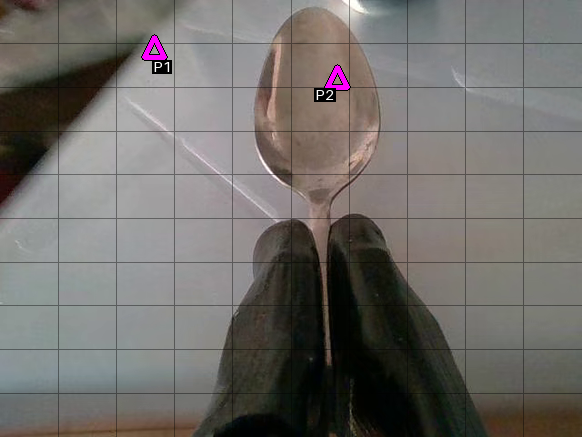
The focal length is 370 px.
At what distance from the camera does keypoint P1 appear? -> ~36.5 centimetres
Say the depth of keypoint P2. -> ~12.2 centimetres
